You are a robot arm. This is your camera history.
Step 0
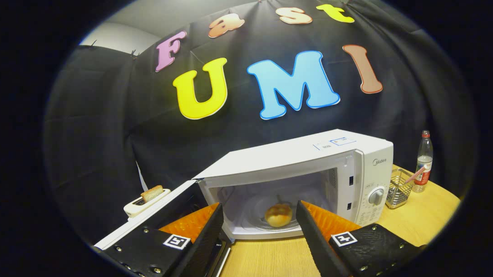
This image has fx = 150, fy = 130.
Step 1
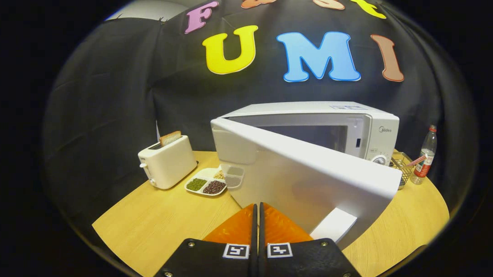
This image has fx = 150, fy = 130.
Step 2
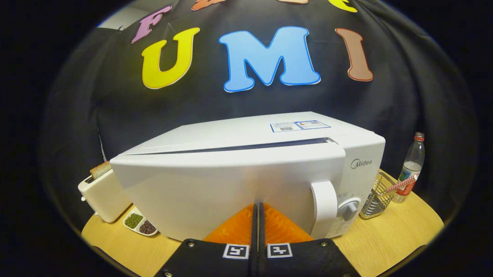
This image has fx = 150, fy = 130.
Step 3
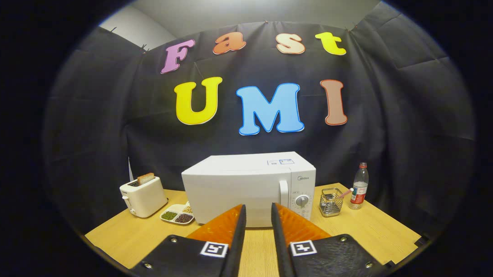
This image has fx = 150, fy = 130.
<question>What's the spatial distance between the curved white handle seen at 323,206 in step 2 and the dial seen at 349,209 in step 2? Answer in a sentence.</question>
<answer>My estimate is 3.4 inches.</answer>
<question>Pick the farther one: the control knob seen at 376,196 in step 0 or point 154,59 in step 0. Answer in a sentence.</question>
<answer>Point 154,59 in step 0 lies farther out.</answer>
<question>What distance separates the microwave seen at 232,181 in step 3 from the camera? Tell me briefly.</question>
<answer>Maybe 15.7 inches.</answer>
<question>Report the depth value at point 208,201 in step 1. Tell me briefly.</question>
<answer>Looks like 15.5 inches.</answer>
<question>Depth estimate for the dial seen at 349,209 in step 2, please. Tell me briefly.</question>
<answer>5.4 inches or so.</answer>
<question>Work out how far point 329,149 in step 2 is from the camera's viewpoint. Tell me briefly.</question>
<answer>Roughly 4.6 inches.</answer>
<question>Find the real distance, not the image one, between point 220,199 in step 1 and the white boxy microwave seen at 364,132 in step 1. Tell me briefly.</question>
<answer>Around 16.5 inches.</answer>
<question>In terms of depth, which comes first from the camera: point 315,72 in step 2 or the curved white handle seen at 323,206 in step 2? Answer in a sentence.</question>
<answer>The curved white handle seen at 323,206 in step 2 is nearer the lens.</answer>
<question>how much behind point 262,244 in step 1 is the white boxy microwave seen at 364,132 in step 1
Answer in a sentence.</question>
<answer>It's 5.9 inches farther away.</answer>
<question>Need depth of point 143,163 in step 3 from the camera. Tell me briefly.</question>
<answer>About 33.2 inches.</answer>
